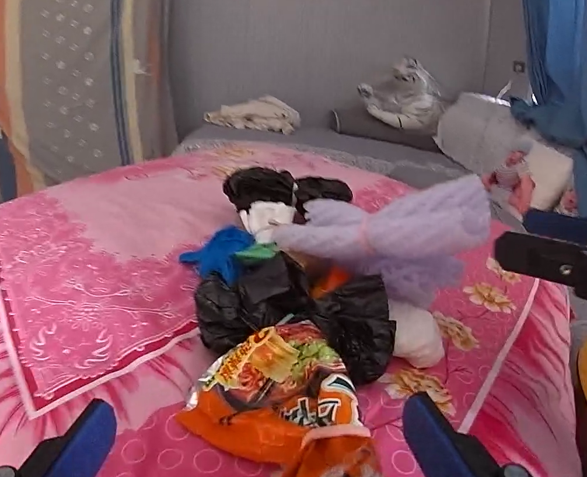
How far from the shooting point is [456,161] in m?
2.035

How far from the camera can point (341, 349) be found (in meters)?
0.211

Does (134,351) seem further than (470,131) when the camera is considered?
No

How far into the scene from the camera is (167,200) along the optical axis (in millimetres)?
488

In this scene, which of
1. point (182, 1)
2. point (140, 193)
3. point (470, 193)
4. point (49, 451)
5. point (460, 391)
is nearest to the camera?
point (49, 451)

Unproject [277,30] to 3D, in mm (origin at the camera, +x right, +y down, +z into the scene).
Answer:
(-72, -1413, 2128)

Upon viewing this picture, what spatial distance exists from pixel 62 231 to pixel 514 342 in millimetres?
503

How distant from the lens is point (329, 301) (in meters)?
0.230

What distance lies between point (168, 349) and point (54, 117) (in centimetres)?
215.8

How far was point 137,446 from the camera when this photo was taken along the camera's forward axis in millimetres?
153

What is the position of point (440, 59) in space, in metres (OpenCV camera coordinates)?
(1.093, -1.355, 2.264)

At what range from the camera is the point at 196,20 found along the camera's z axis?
2.039m

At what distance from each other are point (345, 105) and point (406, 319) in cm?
238.1

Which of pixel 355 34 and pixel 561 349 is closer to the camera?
pixel 561 349

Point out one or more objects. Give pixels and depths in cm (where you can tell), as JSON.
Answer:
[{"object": "purple foam net", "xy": [393, 242]}, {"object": "crumpled black bag", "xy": [259, 306], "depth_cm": 22.2}, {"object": "pink floral blanket", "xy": [72, 312], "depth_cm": 24.8}, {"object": "orange snack wrapper", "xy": [288, 417], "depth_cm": 14.5}, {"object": "blue scrap", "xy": [221, 251]}]

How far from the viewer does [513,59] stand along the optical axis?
76.89 inches

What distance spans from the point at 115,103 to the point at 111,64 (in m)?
0.239

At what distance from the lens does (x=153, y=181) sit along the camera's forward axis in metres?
0.565
